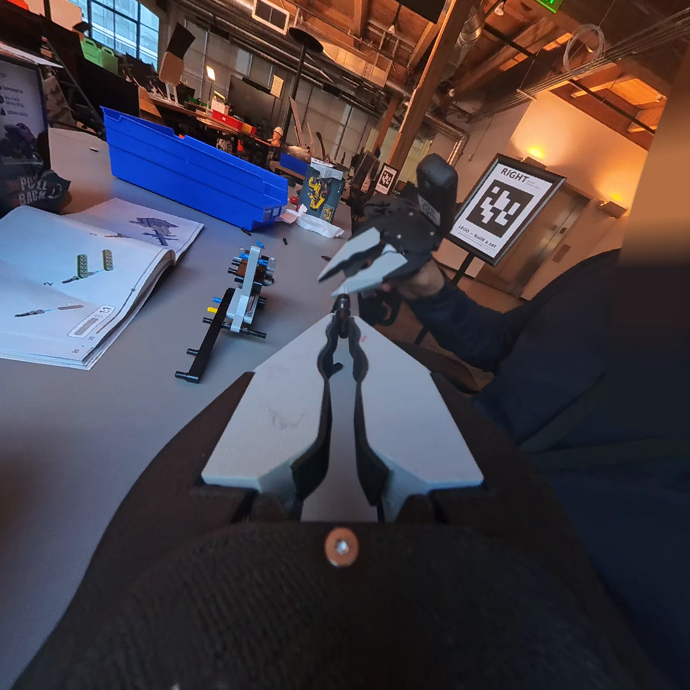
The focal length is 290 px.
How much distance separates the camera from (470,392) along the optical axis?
0.571 metres

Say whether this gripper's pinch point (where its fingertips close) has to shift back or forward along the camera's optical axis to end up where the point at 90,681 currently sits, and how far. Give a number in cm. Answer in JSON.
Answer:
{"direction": "back", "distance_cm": 11.5}

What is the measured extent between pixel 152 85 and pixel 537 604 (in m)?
4.193

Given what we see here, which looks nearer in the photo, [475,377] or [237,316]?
[237,316]

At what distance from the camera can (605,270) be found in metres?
0.318

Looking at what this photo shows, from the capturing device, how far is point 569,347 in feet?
0.979

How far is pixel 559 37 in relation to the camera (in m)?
3.384

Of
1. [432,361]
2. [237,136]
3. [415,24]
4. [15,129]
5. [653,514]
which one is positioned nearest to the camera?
[653,514]

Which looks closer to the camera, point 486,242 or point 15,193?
point 15,193

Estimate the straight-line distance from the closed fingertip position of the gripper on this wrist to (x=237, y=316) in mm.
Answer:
156

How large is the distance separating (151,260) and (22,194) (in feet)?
0.476

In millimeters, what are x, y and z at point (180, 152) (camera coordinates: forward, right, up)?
(506, -287, 336)

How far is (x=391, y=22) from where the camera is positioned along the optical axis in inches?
196.48

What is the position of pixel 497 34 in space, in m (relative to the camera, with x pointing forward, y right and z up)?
(3.708, 1.958, 3.979)

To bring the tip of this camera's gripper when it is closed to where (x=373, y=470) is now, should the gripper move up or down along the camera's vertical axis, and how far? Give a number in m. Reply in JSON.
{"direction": "down", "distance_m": 0.046}

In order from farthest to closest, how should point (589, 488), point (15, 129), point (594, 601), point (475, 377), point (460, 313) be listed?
point (475, 377), point (460, 313), point (15, 129), point (589, 488), point (594, 601)

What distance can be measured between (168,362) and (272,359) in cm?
16.6

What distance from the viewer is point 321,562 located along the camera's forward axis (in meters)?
0.048

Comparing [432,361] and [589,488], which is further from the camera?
[432,361]

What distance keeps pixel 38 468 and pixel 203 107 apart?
18.949 feet

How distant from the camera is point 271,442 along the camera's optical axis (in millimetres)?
72

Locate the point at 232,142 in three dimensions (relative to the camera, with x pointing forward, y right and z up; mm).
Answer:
(4715, -1829, 3293)

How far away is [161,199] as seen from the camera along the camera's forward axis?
1.750 ft

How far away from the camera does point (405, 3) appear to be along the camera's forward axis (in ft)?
8.897

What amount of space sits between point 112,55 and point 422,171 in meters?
6.296

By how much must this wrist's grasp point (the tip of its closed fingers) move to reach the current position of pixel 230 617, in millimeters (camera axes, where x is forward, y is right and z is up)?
(-110, -16, -55)

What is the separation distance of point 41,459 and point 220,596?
16.4 centimetres
